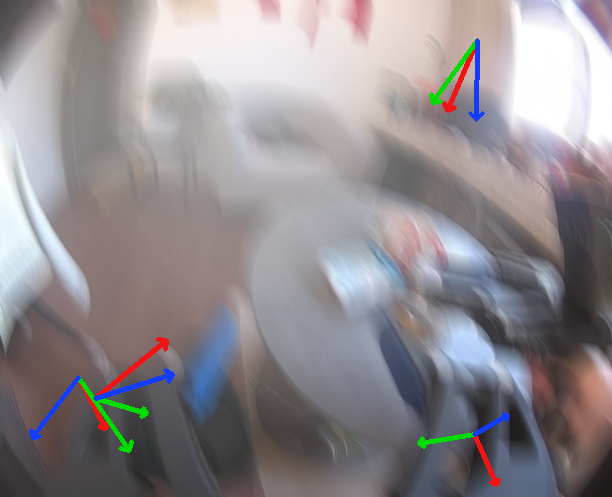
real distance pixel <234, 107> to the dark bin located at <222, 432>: 1308 millimetres
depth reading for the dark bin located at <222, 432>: 462 millimetres
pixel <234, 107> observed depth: 963 millimetres
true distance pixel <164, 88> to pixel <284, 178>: 1013 millimetres
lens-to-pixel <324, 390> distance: 158 millimetres
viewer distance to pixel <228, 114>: 871 millimetres
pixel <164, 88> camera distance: 984 millimetres
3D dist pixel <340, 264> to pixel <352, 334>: 76 millimetres
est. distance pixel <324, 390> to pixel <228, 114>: 1072 millimetres
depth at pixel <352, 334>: 205 millimetres
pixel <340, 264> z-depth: 247 millimetres
